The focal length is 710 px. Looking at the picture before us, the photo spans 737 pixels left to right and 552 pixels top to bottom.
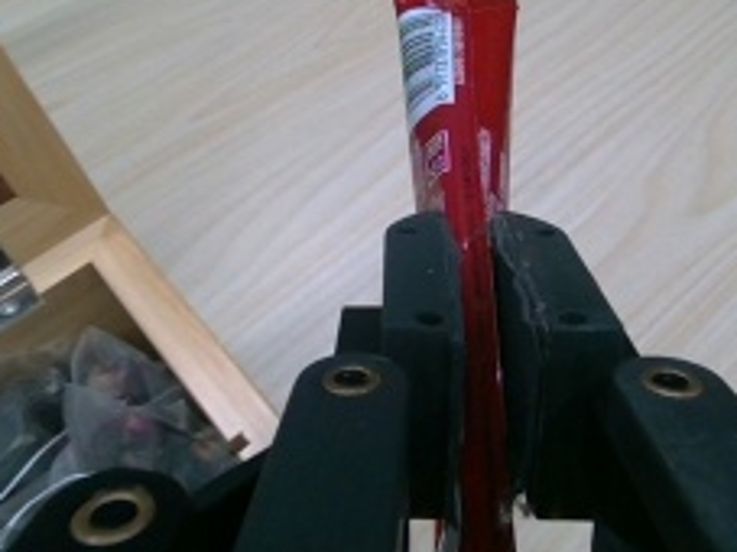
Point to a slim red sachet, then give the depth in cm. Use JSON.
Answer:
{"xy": [459, 105], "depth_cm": 11.9}

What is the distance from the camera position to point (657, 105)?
1.003 feet

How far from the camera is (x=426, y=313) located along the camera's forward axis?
0.265 feet

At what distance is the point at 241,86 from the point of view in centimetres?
33.8

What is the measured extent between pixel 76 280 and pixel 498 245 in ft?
0.438

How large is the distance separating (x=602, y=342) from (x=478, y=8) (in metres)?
0.089

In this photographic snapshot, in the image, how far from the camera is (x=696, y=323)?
0.805ft

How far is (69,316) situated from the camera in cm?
19.4

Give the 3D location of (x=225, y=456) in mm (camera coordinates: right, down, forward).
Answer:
(-35, 45, 180)

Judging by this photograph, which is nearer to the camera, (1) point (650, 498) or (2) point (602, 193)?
(1) point (650, 498)

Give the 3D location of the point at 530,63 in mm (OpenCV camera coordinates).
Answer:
(78, -102, 328)

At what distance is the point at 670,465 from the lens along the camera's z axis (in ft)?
0.196

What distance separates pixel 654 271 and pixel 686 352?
0.034 meters

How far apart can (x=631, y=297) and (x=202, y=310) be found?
159mm

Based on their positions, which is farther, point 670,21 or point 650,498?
point 670,21

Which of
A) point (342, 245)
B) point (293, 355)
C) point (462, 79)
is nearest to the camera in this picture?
point (462, 79)

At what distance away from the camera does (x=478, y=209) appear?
10.8 cm

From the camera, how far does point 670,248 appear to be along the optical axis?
26.3 centimetres
